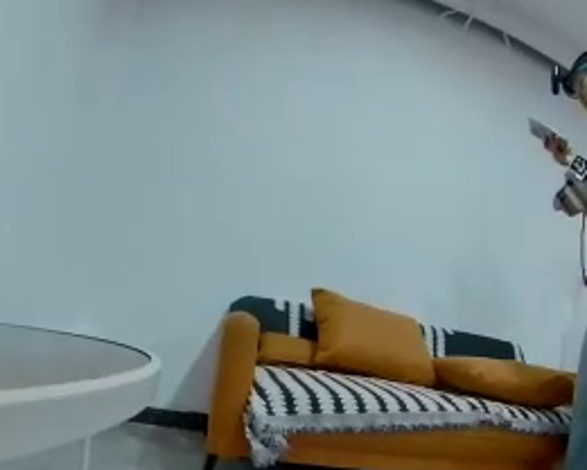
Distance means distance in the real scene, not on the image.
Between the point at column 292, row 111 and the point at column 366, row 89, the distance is 0.48 meters.
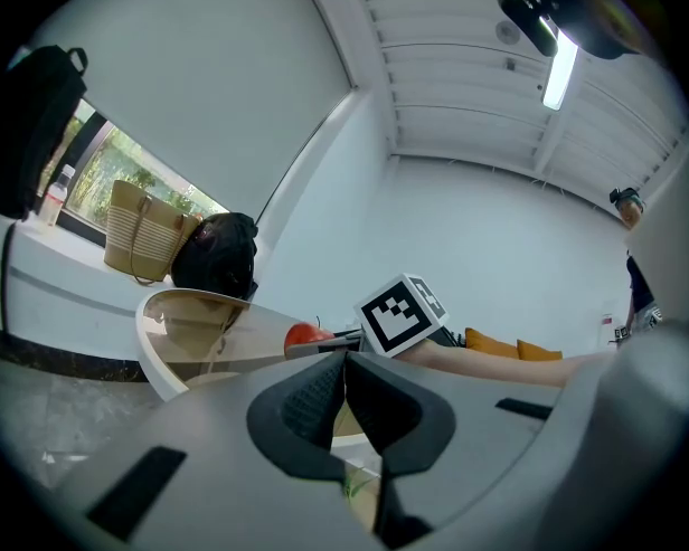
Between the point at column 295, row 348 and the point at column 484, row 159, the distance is 2.84 meters.
